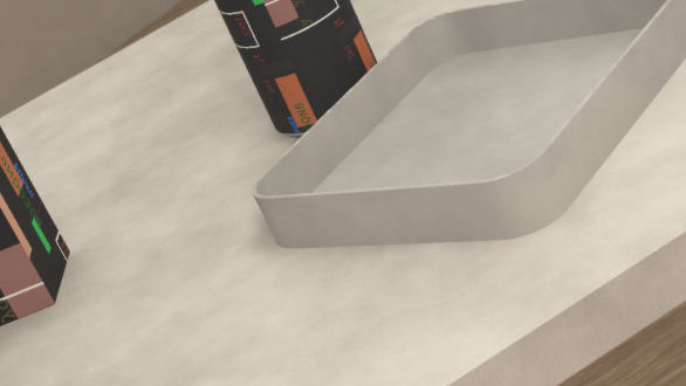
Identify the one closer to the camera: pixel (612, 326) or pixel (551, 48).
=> pixel (612, 326)
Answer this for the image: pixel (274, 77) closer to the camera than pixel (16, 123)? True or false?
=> true
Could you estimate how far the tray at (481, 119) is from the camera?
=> 76.5 cm
